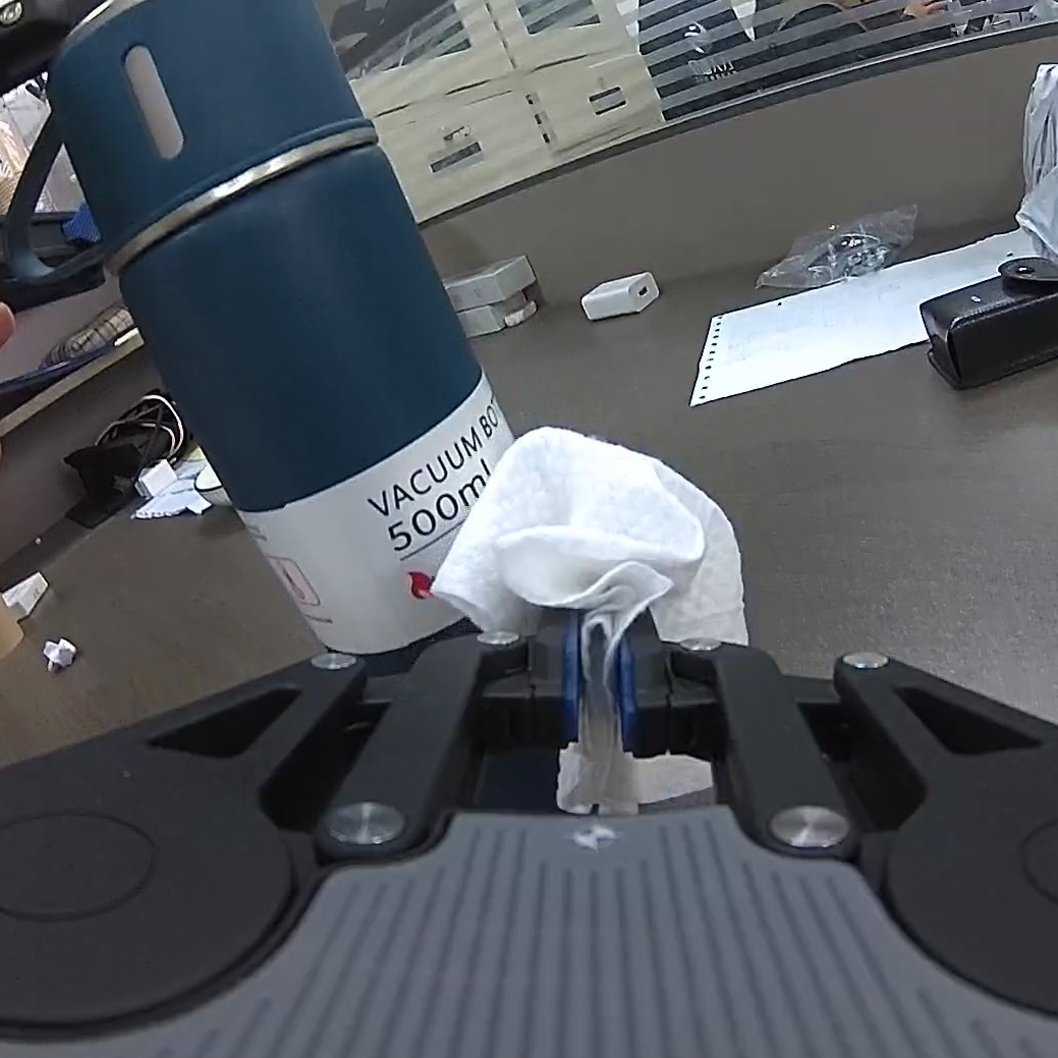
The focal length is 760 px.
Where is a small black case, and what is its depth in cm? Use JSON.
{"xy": [1014, 332], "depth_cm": 27.3}
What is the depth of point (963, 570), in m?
0.200
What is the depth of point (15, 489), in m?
0.813
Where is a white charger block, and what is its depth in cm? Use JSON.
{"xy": [622, 296], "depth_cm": 57.5}
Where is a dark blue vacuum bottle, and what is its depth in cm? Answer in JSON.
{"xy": [276, 276], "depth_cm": 12.1}
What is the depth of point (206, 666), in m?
0.332
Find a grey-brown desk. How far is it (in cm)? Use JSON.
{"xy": [1040, 561], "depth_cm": 18.8}
